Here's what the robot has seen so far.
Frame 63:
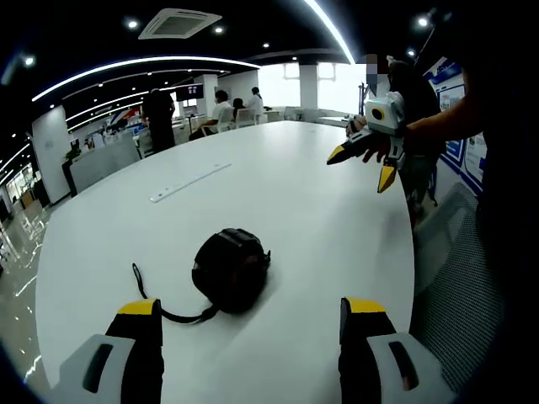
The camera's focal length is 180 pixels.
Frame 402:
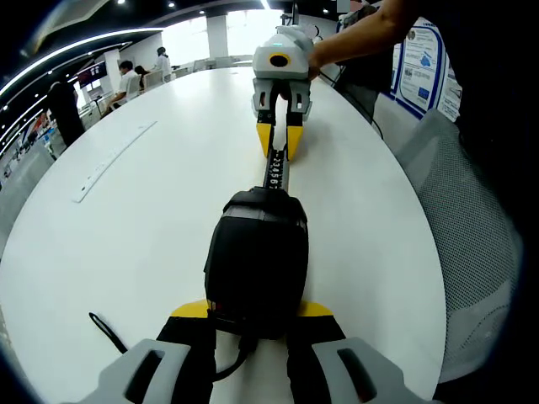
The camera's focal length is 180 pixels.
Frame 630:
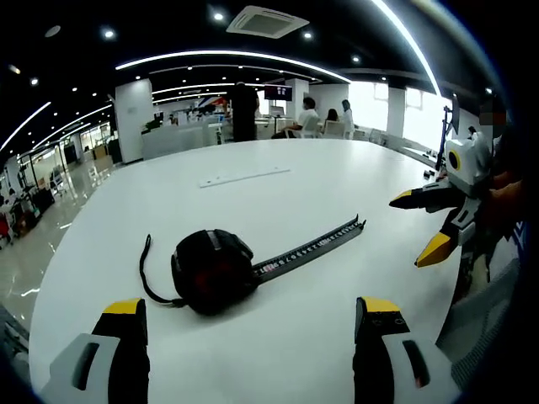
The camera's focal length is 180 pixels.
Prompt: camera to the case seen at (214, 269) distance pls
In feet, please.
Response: 0.5 ft.

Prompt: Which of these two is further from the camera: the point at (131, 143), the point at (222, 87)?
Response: The point at (222, 87).

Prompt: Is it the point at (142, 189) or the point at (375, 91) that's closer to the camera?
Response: The point at (142, 189).

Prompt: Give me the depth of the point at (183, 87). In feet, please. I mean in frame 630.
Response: 16.2 ft.

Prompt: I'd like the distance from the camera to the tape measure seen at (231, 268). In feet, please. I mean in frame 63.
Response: 0.5 ft.

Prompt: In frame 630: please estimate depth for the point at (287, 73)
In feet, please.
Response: 16.1 ft.

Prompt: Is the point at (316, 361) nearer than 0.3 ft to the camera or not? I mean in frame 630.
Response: No.

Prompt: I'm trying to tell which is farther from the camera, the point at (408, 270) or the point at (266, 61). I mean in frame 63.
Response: The point at (266, 61).

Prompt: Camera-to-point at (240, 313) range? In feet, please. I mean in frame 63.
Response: 0.6 ft.

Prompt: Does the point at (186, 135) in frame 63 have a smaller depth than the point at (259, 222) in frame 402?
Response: No.

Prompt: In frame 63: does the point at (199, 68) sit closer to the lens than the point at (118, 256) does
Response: No.

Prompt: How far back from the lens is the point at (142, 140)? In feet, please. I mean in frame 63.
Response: 8.6 ft.

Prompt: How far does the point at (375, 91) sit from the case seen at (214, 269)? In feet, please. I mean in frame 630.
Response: 21.3 ft.

